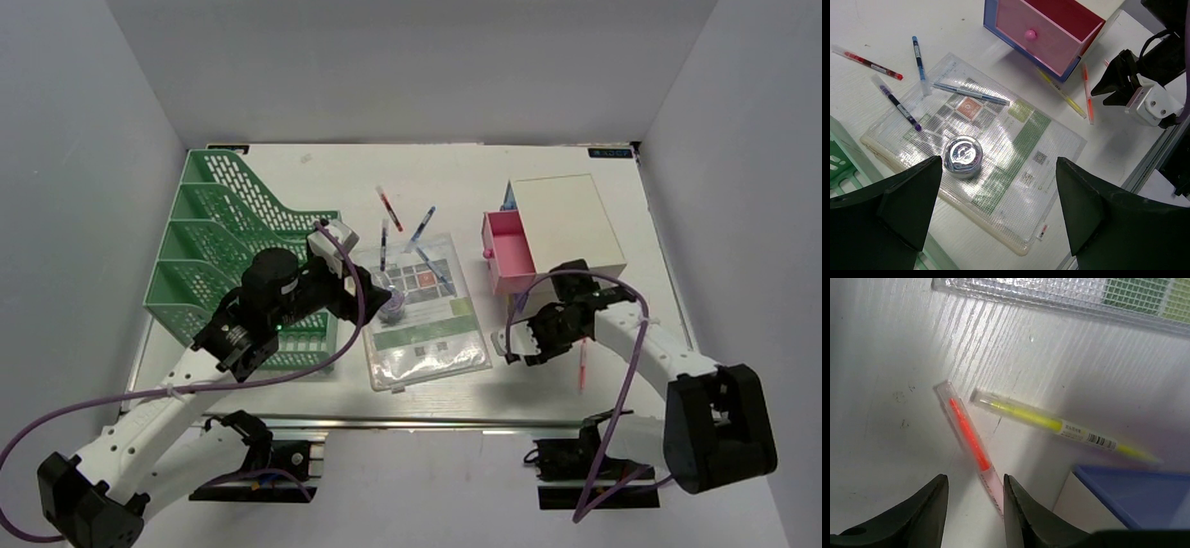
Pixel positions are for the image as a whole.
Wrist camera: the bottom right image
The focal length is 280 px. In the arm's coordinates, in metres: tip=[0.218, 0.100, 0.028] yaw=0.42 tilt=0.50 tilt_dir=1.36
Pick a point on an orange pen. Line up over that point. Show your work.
Orange pen: pixel (971, 445)
Where the gripper would land: (967, 464)
Error right in the picture ≈ 0.002 m
Error up in the picture ≈ 0.012 m
Picture right, in the arm's axes = (cos(yaw), sin(yaw)) = (cos(0.42), sin(0.42)) = (0.913, 0.408)
Picture up, in the arm's axes = (-sin(yaw), cos(yaw)) = (-0.408, 0.913)
Move = error right × picture right + error up × picture up = 0.002 × (0.913, 0.408) + 0.012 × (-0.408, 0.913) = (-0.003, 0.012) m
Target = tip + move = (0.218, 0.100) + (-0.003, 0.012) = (0.215, 0.112) m
Distance to move = √((-0.003)² + 0.012²) = 0.012 m
Already lined up (within 0.02 m)? 0.012 < 0.02, so yes
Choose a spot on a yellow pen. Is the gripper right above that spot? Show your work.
Yellow pen: pixel (1058, 422)
Where the gripper would land: (967, 464)
Error right in the picture ≈ 0.054 m
Error up in the picture ≈ 0.022 m
Picture right, in the arm's axes = (cos(yaw), sin(yaw)) = (cos(0.42), sin(0.42)) = (0.913, 0.408)
Picture up, in the arm's axes = (-sin(yaw), cos(yaw)) = (-0.408, 0.913)
Move = error right × picture right + error up × picture up = 0.054 × (0.913, 0.408) + 0.022 × (-0.408, 0.913) = (0.040, 0.042) m
Target = tip + move = (0.218, 0.100) + (0.040, 0.042) = (0.258, 0.142) m
Distance to move = √(0.040² + 0.042²) = 0.058 m
Lined up (within 0.02 m)? 0.058 ≥ 0.02, so no
